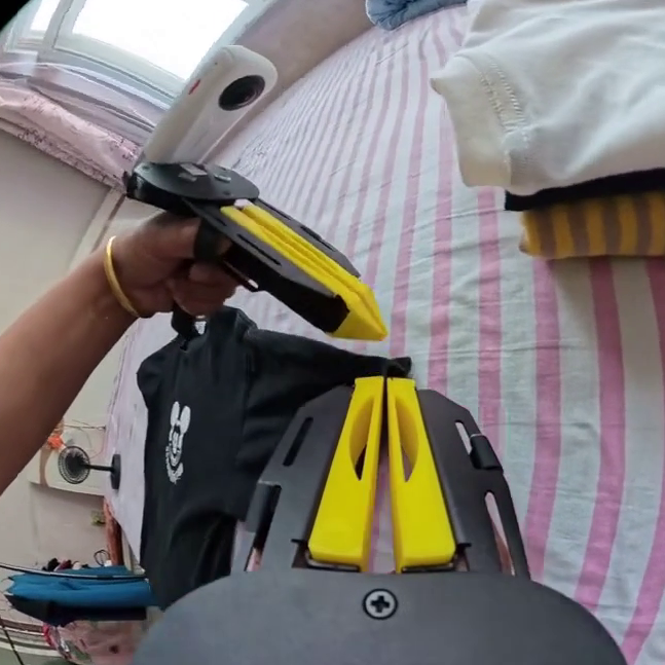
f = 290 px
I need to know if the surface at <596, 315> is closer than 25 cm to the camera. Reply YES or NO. YES
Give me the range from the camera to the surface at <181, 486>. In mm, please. 499 mm
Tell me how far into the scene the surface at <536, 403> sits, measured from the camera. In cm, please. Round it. 15 cm
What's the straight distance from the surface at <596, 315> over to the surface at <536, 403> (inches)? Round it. 3 in
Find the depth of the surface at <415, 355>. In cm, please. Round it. 23 cm
